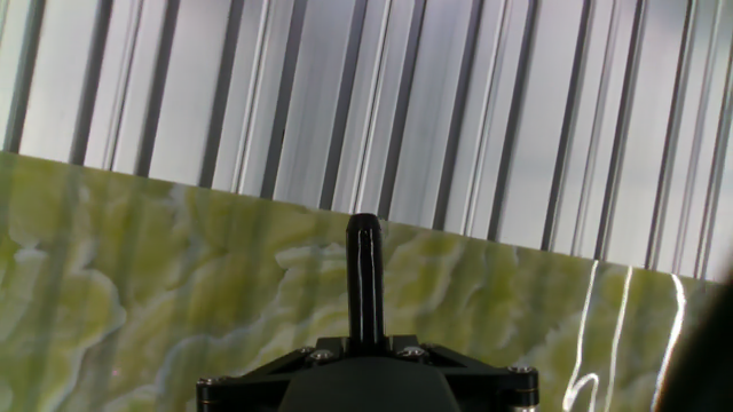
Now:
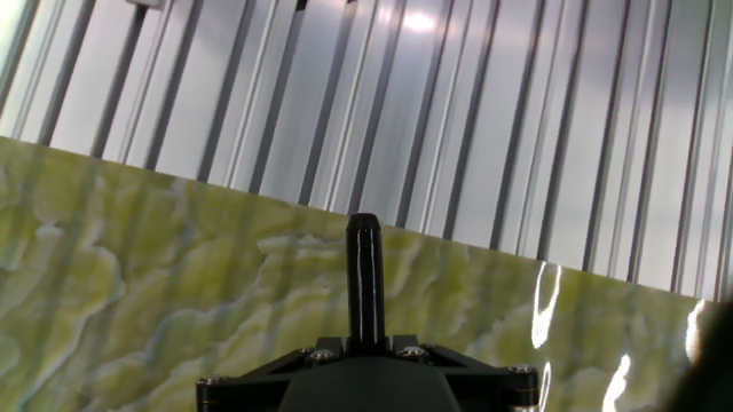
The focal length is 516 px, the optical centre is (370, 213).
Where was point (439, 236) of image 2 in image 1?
[483, 238]
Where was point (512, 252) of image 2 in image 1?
[567, 252]
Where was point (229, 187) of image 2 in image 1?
[237, 192]
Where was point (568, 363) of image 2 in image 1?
[628, 370]
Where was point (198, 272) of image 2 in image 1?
[209, 294]
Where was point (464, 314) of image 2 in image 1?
[513, 324]
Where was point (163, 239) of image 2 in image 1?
[164, 257]
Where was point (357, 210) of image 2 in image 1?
[385, 212]
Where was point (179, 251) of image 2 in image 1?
[184, 270]
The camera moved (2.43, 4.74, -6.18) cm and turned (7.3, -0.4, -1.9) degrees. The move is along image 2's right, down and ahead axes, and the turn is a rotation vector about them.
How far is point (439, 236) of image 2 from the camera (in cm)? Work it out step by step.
In image 1: (483, 238)
Lens distortion: small
Corrected for the turn = (483, 238) rotated by (-7.3, 0.4, 1.9) degrees = (486, 309)
Parallax in y = 309 − 236 = 73 px
Pixels from centre = 309 − 213 = 96 px
Depth = (focal length × move down − pixels from centre × move ahead) / parallax = (516 × 4.74 − 96 × (-6.18)) / 73 = (2445.84 − (-593.28)) / 73 = 3039.12 / 73 = 41.6 cm
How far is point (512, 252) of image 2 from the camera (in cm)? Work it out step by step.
In image 1: (567, 252)
Lens distortion: small
Corrected for the turn = (567, 252) rotated by (-7.3, 0.4, 1.9) degrees = (572, 326)
Parallax in y = 326 − 252 = 74 px
Pixels from centre = 326 − 213 = 113 px
Depth = (focal length × move down − pixels from centre × move ahead) / parallax = (516 × 4.74 − 113 × (-6.18)) / 74 = (2445.84 − (-698.34)) / 74 = 3144.18 / 74 = 42.5 cm
